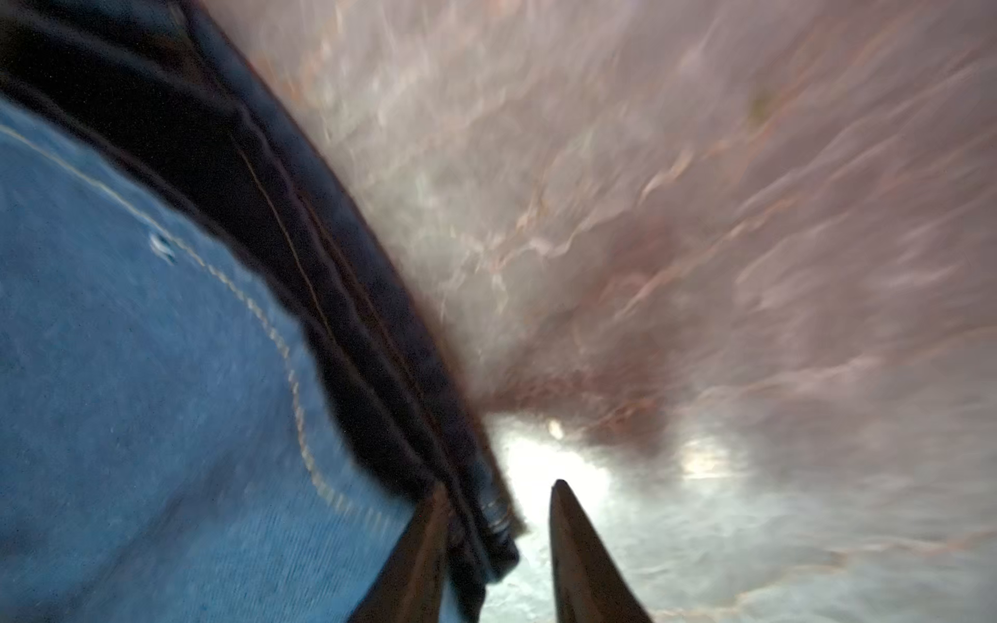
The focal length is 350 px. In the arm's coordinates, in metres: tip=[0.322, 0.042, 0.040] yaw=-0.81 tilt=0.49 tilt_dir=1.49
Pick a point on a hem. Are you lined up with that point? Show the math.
Hem: pixel (486, 518)
Where the gripper would land: (513, 453)
Offset right in the image ~ -0.009 m
Offset up in the image ~ -0.024 m
Image right, in the arm's axes = (cos(yaw), sin(yaw)) = (cos(-0.81), sin(-0.81)) = (0.689, -0.724)
Image up, in the arm's axes = (-sin(yaw), cos(yaw)) = (0.724, 0.689)
Move = offset right * image right + offset up * image up = -0.009 * (0.689, -0.724) + (-0.024) * (0.724, 0.689) = (-0.024, -0.010) m
New position = tip + move = (0.322, 0.042) + (-0.024, -0.010) = (0.298, 0.032) m
Distance to move = sqrt((-0.024)**2 + (-0.010)**2) = 0.026 m
Lined up (within 0.02 m)? 0.026 >= 0.02, so no
